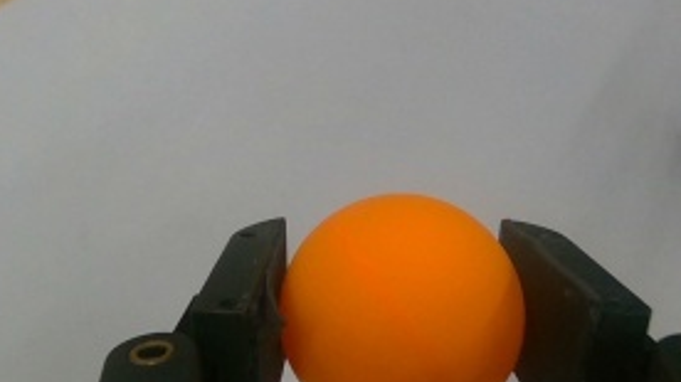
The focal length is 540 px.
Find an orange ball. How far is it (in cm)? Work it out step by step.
Location: (400, 294)
Edge pixels: (284, 315), (521, 315)
Span in pixels = 521 - 284 = 237 px
Actual span ≈ 4.0 cm
Depth = focal length × actual span / span in pixels = 540 × 4.0 / 237 = 9.1 cm
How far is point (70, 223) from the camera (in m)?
0.23
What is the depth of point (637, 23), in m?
0.33
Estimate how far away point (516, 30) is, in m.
0.32
